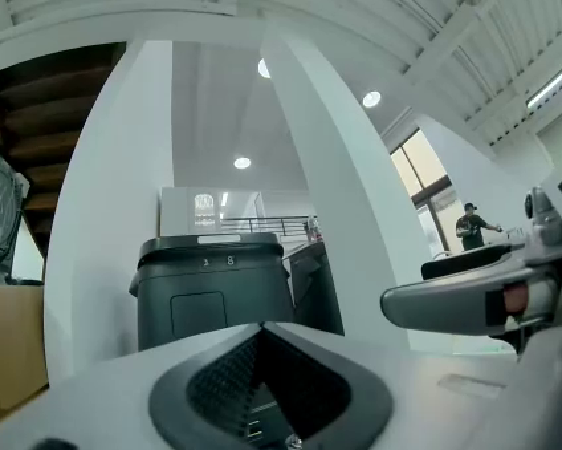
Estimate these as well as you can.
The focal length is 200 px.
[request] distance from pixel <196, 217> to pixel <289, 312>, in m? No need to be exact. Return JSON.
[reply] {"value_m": 1.29}
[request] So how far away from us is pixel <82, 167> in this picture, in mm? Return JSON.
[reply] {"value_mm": 453}
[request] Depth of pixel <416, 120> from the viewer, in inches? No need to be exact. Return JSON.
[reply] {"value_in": 195}
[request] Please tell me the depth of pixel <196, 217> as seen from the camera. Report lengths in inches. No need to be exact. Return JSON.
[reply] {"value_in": 65}
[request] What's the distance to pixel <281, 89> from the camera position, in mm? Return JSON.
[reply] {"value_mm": 900}
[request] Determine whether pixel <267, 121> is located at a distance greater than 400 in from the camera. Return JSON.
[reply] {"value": false}
